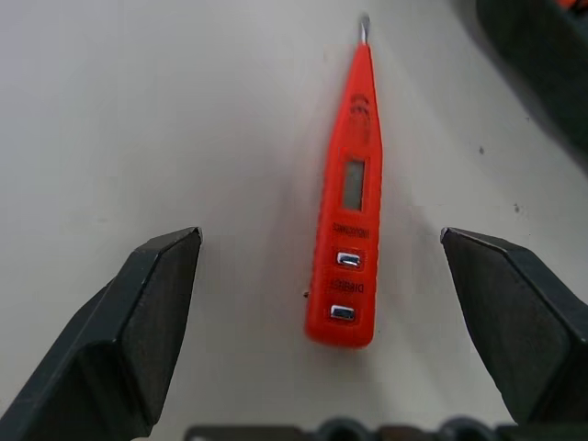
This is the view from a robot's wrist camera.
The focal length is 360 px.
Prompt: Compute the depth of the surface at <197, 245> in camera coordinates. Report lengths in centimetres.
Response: 9.9 cm

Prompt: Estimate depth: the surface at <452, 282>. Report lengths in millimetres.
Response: 105 mm

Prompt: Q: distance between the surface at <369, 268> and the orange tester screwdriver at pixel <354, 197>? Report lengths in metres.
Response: 0.020 m

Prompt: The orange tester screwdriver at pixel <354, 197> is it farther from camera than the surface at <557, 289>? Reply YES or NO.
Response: YES

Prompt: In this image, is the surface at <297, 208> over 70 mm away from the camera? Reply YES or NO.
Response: YES

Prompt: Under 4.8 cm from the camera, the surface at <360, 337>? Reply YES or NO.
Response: NO

